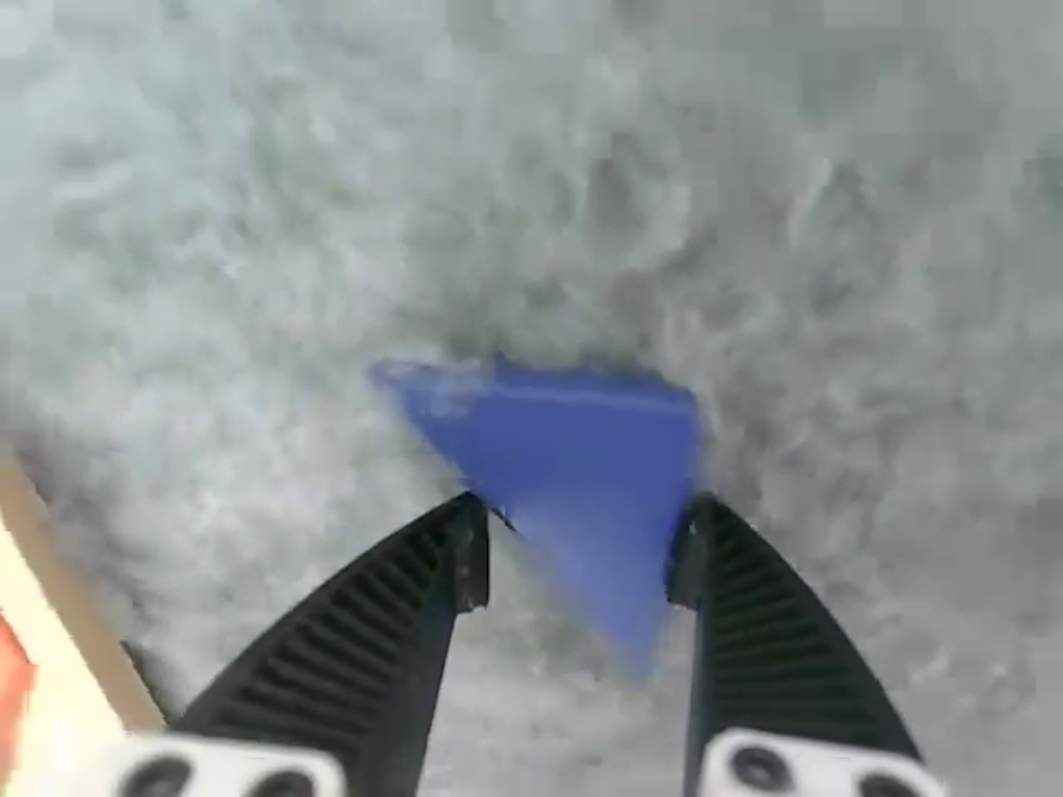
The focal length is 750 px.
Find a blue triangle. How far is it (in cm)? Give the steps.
Position in the image: (575, 449)
Opposite edges: (506, 523), (666, 382)
Apparent span = √((666 − 506)² + (523 − 382)²) = 213 px
True span ≈ 3.5 cm
Depth = focal length × true span / apparent span = 750 × 3.5 / 213 = 12.3 cm
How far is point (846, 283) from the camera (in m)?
0.111
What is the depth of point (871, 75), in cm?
10.2
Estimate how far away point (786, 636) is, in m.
0.094
